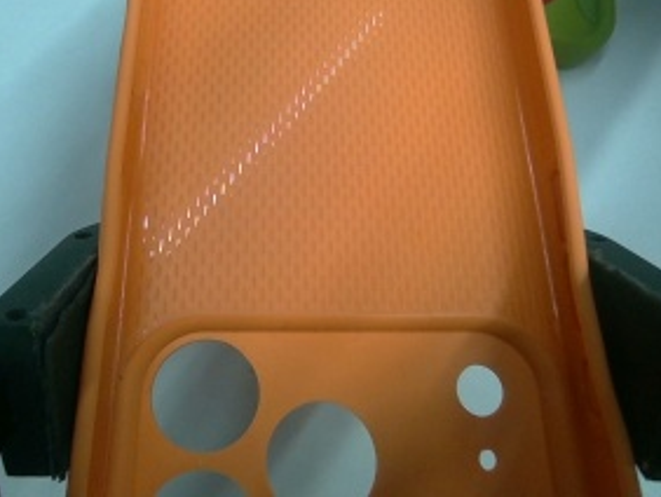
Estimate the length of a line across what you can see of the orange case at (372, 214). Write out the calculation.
True size ~ 7.9 cm
Edges: (104, 214), (577, 214)
Size in pixels = 577 - 104 = 473 px
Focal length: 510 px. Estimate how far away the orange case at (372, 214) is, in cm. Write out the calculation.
Depth = focal length * true size / size in pixels = 510 * 7.9 / 473 = 8.5 cm
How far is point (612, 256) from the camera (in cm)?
8.0
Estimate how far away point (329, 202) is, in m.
0.09
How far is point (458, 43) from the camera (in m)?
0.11
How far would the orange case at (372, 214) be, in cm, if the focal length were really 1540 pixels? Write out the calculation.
Depth = focal length * true size / size in pixels = 1540 * 7.9 / 473 = 25.7 cm
